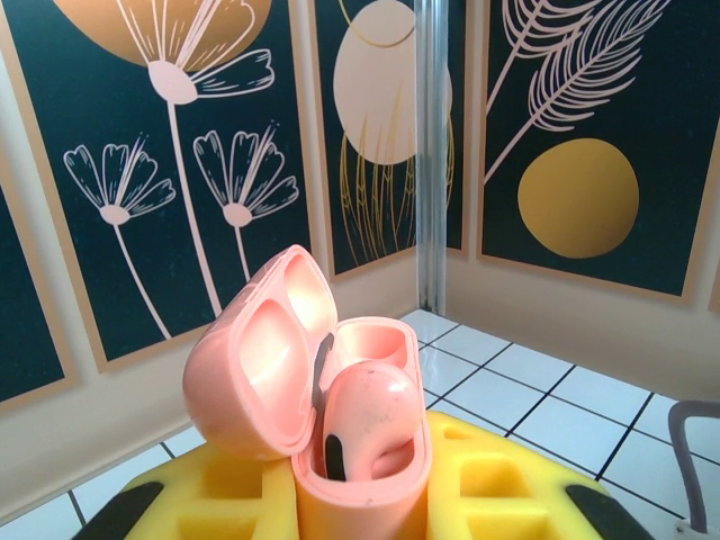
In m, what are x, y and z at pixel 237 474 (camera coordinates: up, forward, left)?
(-0.031, 0.069, 0.019)

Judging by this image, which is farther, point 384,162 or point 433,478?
point 384,162

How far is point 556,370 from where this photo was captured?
0.64 m

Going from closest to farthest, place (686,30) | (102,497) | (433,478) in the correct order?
(433,478) < (102,497) < (686,30)

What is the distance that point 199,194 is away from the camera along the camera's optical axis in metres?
0.55

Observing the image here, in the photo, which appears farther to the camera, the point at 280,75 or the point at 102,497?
the point at 280,75

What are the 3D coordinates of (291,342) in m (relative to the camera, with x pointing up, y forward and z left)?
(-0.012, 0.079, 0.012)

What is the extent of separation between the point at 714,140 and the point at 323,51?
0.51m

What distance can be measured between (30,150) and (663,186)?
73.0cm

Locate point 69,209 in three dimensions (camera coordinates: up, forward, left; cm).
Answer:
(6.4, 45.3, 29.6)

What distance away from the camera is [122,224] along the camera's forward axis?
491 mm

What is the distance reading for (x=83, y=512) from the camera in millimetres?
451

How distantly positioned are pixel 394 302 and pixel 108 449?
51.5 cm

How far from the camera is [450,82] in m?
0.76

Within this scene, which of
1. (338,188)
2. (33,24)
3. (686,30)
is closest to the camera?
(33,24)

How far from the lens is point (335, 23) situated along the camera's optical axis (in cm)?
62.7

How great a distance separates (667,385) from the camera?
24.94 inches

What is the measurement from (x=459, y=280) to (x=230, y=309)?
82.4cm

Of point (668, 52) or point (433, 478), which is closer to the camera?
point (433, 478)

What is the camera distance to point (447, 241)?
86.0 centimetres

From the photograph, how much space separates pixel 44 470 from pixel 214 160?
1.314 feet

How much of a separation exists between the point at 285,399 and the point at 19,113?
485 mm

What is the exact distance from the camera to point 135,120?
47.8 cm
